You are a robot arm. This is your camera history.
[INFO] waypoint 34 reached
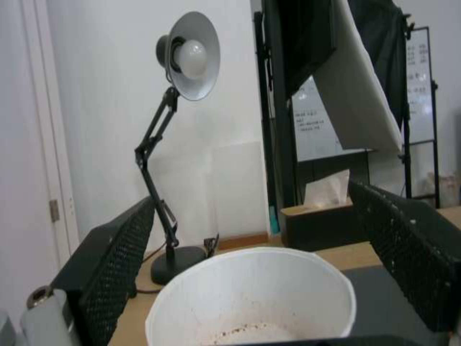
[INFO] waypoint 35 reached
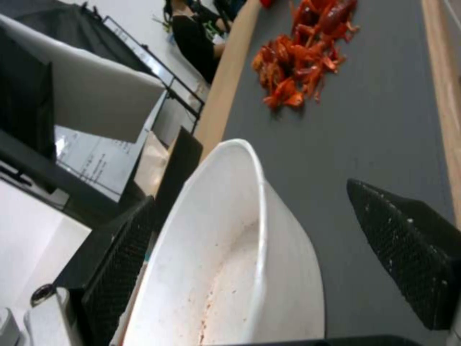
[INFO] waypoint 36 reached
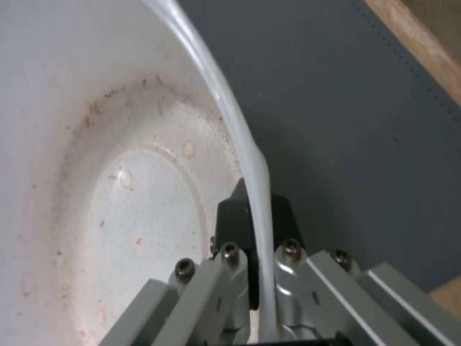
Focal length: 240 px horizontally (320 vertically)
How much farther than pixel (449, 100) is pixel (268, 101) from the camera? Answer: 4.7 cm.
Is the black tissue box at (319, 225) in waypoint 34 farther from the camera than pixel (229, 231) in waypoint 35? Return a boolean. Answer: True
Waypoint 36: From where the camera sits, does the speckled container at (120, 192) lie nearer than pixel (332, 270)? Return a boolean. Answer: False
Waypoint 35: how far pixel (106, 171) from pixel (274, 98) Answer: 221.7 cm.
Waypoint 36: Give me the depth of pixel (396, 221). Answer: 14.5 cm.
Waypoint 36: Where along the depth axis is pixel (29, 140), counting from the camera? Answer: 16.9 cm.
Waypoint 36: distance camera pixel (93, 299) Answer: 18.9 cm.
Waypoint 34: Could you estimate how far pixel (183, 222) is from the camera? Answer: 76.1 cm.
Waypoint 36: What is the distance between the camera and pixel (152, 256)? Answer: 17.8 cm.
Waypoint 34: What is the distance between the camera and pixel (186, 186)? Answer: 75.5 cm.
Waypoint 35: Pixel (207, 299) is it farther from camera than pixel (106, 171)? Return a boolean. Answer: False
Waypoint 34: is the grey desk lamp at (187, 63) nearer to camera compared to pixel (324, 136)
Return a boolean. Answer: True
